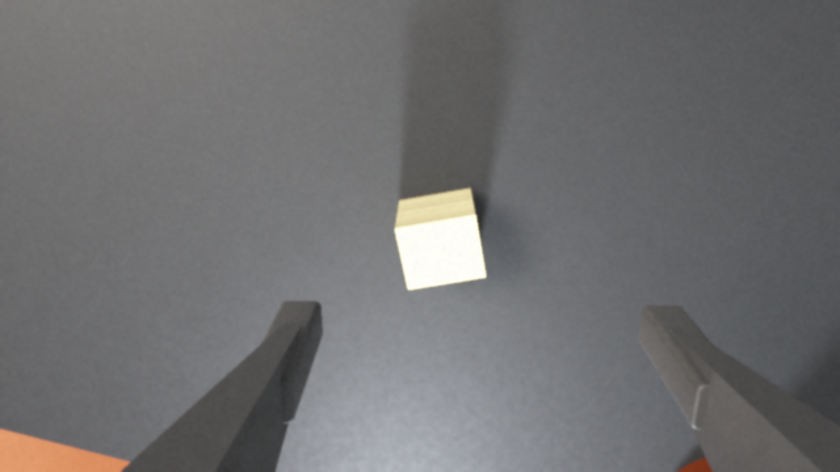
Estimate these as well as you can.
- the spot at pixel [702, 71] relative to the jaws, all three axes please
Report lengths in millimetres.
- right 124 mm, up 44 mm, forward 189 mm
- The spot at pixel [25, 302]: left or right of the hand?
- left
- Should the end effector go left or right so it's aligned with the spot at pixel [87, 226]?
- left
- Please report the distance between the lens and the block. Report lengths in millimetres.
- 307 mm
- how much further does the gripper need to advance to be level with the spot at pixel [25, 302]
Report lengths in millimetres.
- 192 mm
